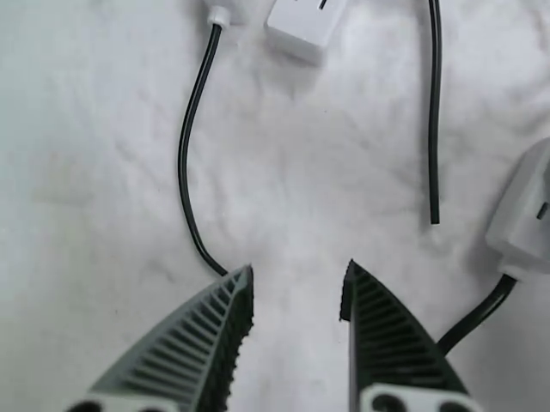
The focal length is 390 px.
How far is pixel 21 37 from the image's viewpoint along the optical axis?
0.212m

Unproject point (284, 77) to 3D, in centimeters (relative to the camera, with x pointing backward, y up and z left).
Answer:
(-18.4, 6.1, -0.4)

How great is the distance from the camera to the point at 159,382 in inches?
3.14

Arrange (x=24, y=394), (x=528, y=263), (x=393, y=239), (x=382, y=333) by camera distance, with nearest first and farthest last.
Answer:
(x=382, y=333) → (x=528, y=263) → (x=393, y=239) → (x=24, y=394)

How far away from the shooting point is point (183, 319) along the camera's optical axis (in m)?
0.097

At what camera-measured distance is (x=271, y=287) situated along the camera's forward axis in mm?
176

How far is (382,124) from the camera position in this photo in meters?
0.174

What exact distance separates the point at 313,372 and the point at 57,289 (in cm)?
13.1

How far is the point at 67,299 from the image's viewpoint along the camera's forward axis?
0.193 metres

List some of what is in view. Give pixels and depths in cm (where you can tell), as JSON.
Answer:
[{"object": "white worktop", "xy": [104, 172], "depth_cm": 19.6}, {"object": "curved black cable", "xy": [185, 145]}, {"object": "white outlet socket", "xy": [301, 22], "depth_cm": 16.3}, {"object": "white side block", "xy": [523, 214], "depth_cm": 14.3}]

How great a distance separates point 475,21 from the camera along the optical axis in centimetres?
17.1

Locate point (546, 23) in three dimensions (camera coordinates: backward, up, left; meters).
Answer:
(-0.166, 0.079, -0.117)

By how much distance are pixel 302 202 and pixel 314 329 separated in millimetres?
56

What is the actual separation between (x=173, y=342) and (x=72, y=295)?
0.423 feet

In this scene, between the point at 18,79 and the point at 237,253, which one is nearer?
the point at 237,253

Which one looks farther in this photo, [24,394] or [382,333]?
[24,394]

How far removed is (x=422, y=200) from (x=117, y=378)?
0.136m

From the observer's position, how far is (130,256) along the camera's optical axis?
18.9 centimetres
